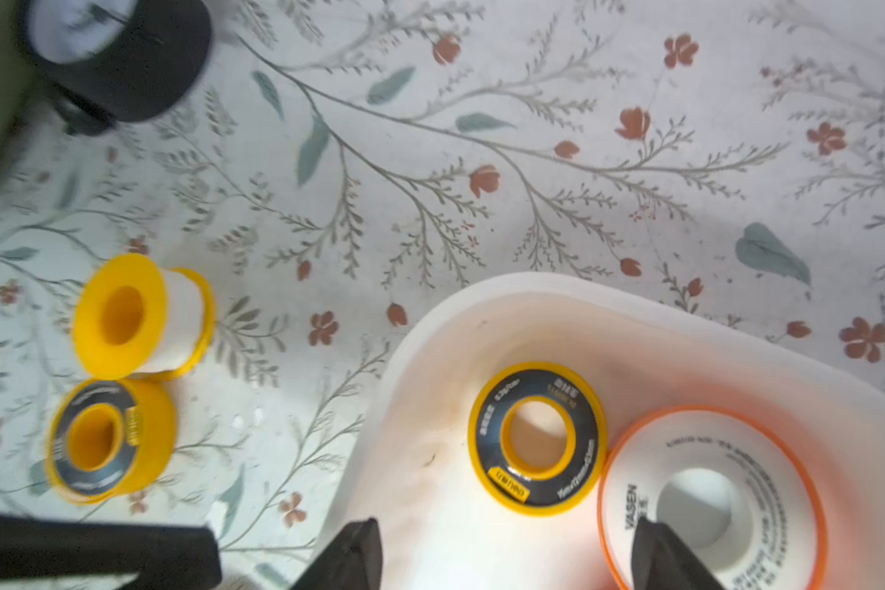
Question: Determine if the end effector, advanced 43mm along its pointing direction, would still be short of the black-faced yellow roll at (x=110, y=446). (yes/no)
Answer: yes

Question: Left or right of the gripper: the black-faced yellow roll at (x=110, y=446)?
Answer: left

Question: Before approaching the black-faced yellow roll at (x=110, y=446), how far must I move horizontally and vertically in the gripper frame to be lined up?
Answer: 192mm to the left; 59mm down

